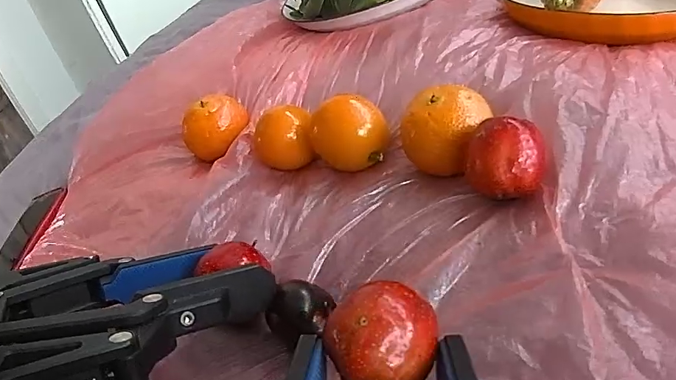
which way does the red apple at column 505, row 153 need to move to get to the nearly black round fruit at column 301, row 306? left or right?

Left.

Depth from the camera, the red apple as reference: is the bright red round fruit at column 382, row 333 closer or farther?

Closer.

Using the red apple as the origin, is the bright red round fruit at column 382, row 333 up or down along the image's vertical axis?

Down.

